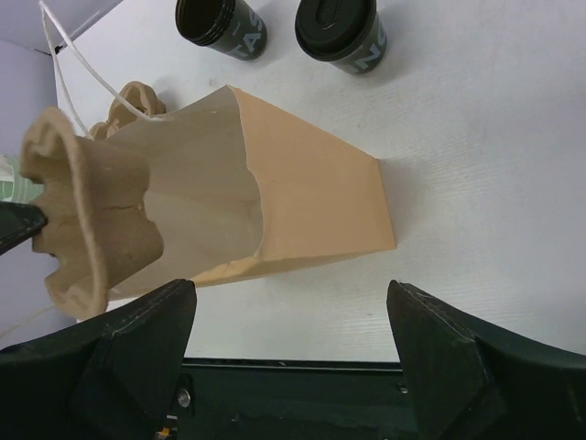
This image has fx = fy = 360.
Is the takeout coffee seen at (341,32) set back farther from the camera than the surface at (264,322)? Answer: No
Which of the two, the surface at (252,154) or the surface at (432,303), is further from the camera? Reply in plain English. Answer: The surface at (252,154) is further away.
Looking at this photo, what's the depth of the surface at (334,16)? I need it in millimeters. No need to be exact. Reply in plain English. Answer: It's roughly 356 millimeters from the lens.
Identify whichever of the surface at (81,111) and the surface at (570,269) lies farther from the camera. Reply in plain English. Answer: Farther: the surface at (81,111)
